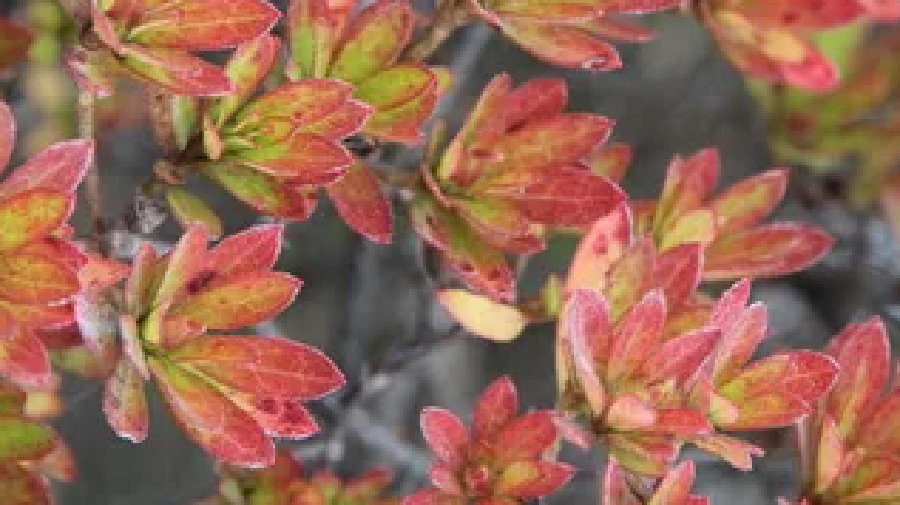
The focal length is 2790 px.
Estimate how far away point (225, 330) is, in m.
0.371
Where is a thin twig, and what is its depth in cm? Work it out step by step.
Pixel: (92, 165)
Edges: (83, 92), (100, 245)
Size in pixels = √((100 - 83)² + (245 - 92)²) = 154 px
Physical size ≈ 2.1 cm
Depth = focal length · physical size / size in pixels = 2790 · 2.1 / 154 = 38.0 cm
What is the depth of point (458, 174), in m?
0.383
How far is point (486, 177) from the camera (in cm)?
38.2
